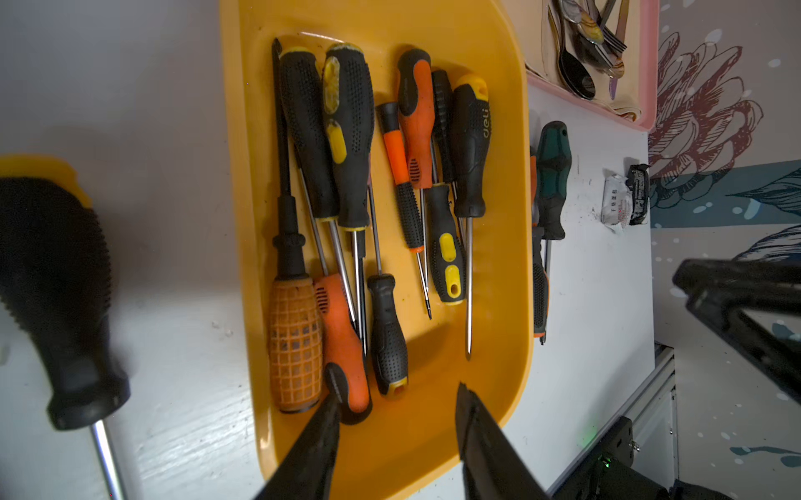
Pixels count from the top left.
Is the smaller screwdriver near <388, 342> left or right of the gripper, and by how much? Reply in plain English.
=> 0.7 cm left, more or less.
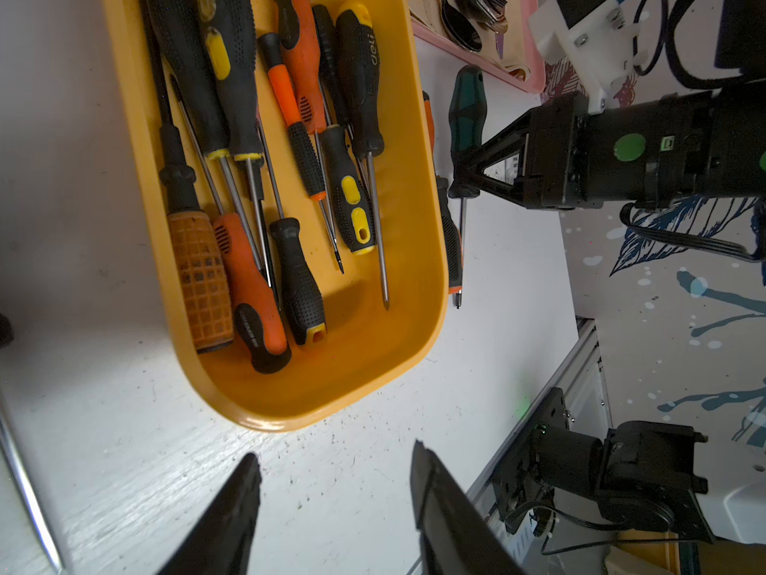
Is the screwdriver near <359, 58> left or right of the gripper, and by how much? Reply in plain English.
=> 1.4 cm right, more or less.
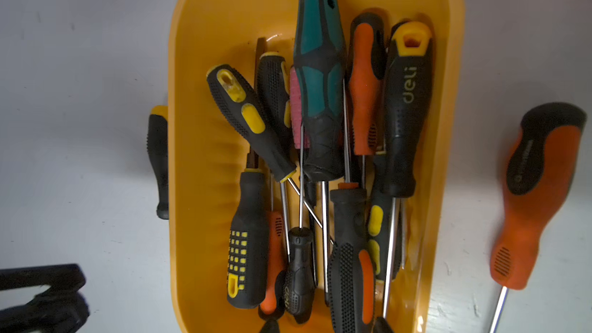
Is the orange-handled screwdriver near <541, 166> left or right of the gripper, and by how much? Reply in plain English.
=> 11.6 cm right, more or less.
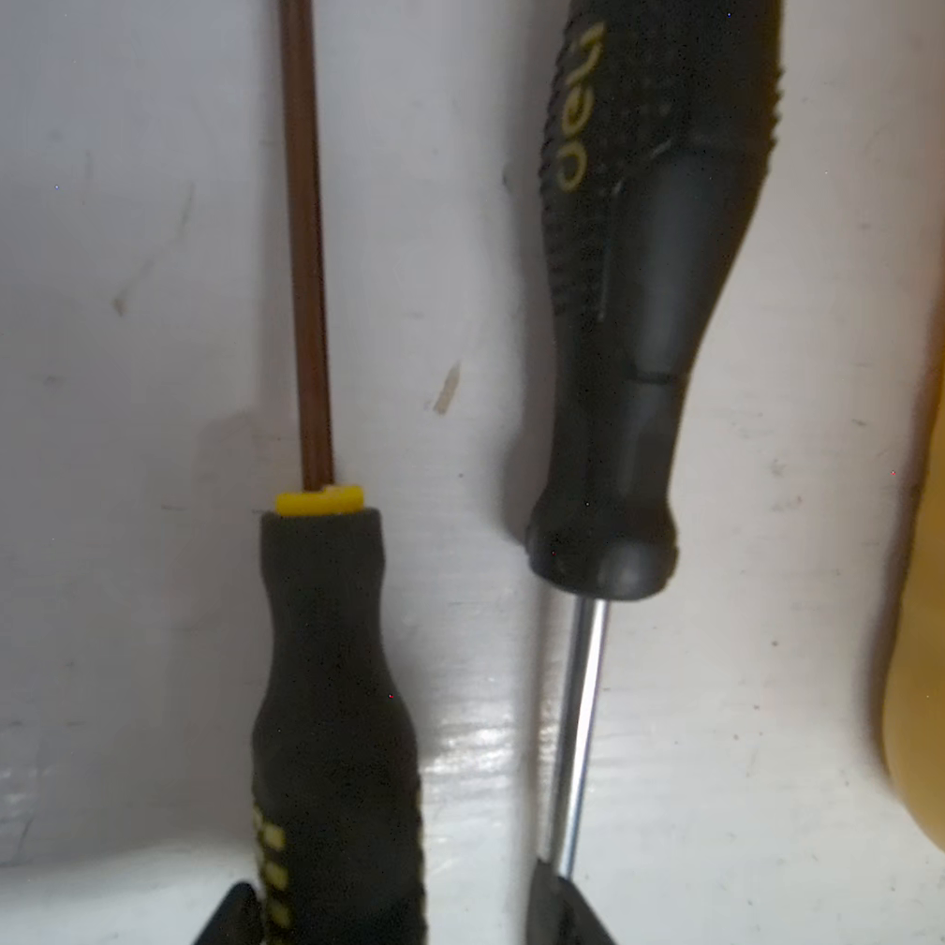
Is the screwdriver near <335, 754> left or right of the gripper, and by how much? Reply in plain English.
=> 0.9 cm left, more or less.
